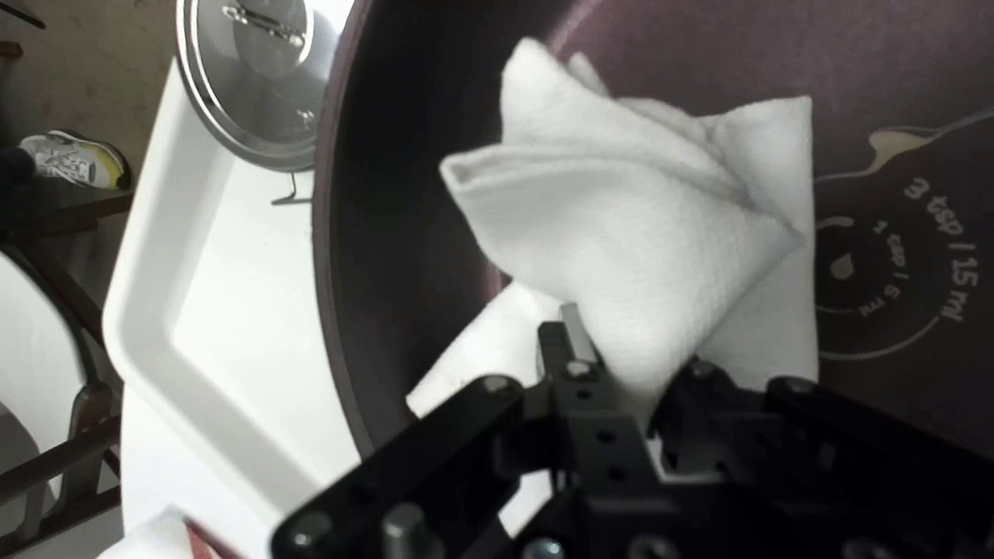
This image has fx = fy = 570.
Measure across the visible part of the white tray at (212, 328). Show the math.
Physical size ≈ 20.8 cm
Edge pixels: (170, 75), (253, 511)
Apparent size = √((253 - 170)² + (511 - 75)²) = 444 px
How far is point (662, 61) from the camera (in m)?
0.181
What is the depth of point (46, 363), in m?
1.054
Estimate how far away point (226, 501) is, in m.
0.334
